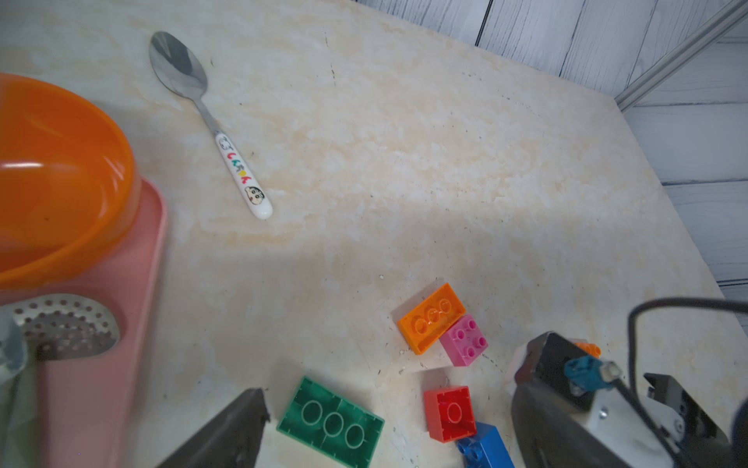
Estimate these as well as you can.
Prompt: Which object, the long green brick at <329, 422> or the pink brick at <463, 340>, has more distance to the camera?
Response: The pink brick.

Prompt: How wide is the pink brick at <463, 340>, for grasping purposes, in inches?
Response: 1.4in.

